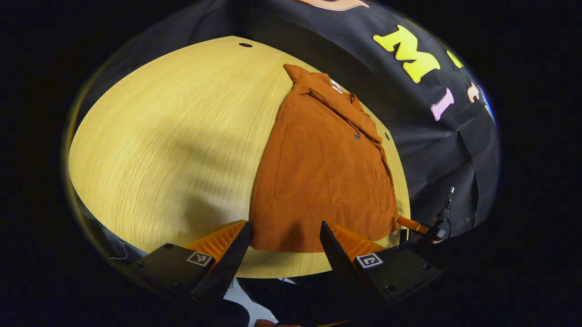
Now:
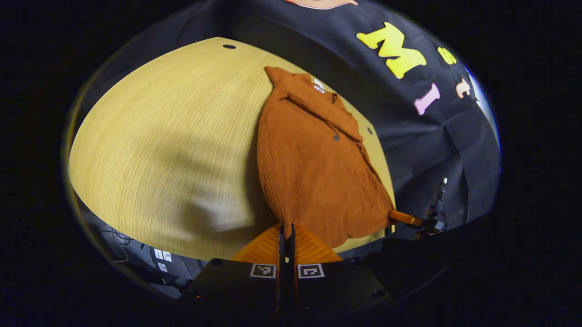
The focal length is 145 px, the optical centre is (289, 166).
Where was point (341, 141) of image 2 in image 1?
[361, 140]
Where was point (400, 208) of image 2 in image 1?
[414, 215]
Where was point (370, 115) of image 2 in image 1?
[387, 120]
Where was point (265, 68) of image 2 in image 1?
[285, 65]
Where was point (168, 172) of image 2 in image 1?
[177, 167]
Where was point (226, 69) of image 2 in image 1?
[244, 65]
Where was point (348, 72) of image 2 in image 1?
[366, 75]
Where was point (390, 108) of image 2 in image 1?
[407, 113]
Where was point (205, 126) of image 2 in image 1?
[222, 119]
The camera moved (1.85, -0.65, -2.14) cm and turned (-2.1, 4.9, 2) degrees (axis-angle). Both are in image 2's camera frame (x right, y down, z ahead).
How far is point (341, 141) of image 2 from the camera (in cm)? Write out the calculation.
In image 1: (361, 140)
Lens distortion: too large to triangulate
Estimated depth ≈ 36.1 cm
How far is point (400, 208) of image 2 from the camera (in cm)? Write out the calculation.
In image 1: (414, 215)
Lens distortion: too large to triangulate
Estimated depth ≈ 103.4 cm
